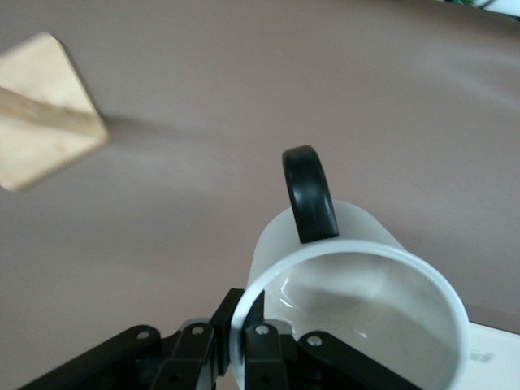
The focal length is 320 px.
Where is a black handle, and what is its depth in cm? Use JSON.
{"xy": [311, 202], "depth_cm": 11.7}
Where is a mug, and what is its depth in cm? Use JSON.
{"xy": [333, 272], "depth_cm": 19.7}
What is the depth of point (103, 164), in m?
0.429
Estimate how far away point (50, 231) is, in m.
0.430
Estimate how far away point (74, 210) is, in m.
0.430
